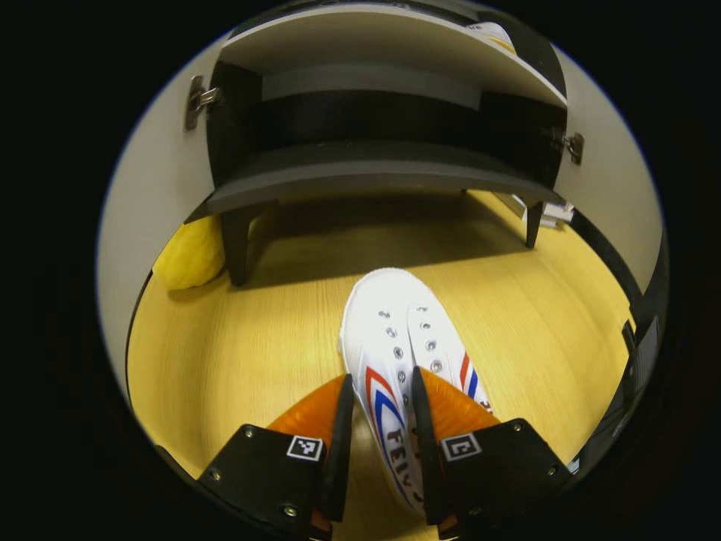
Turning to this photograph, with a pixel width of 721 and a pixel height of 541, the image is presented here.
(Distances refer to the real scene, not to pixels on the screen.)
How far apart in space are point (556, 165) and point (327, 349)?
40.2 centimetres

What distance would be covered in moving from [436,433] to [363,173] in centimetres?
19.4

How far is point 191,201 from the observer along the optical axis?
14.4cm

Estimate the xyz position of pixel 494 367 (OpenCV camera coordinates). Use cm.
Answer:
(12.2, 10.2, 18.0)

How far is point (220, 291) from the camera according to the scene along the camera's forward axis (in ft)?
0.813

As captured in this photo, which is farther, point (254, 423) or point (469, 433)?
point (254, 423)

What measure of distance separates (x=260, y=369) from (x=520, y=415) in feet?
0.777

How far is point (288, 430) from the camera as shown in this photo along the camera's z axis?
80mm

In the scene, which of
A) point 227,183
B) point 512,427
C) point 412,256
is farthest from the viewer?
point 412,256

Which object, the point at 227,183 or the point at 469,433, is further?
the point at 227,183

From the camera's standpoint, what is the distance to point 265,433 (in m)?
0.069

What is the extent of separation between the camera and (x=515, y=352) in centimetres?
19.1

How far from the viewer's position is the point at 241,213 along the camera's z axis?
20.3 cm

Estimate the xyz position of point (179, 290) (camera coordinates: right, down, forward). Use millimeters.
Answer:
(-237, 28, 247)

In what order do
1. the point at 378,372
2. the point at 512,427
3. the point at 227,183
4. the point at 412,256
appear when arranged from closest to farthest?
the point at 512,427 < the point at 378,372 < the point at 227,183 < the point at 412,256

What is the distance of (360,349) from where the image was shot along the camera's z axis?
0.147 m

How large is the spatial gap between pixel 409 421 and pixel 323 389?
5.5 centimetres

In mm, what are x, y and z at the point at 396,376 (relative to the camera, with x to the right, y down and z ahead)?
(21, 74, 133)

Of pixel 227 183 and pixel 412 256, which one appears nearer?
pixel 227 183

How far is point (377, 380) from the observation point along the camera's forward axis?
0.128 m

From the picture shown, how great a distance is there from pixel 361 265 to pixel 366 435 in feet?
0.662

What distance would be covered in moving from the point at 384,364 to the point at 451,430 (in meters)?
0.067

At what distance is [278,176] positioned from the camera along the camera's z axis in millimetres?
181
